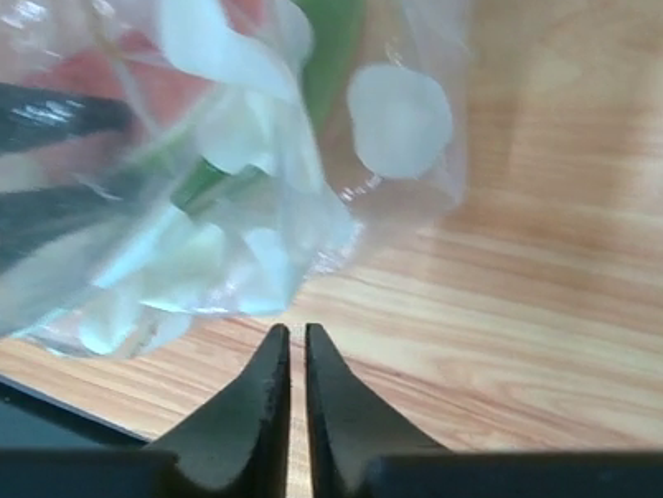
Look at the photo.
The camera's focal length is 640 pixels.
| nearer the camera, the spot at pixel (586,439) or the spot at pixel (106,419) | The spot at pixel (586,439). |
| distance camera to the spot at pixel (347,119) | 18 cm. |
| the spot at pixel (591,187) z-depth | 17 cm. |
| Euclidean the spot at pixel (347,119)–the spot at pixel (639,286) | 9 cm. |
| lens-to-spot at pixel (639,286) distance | 17 cm. |
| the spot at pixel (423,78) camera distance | 17 cm. |
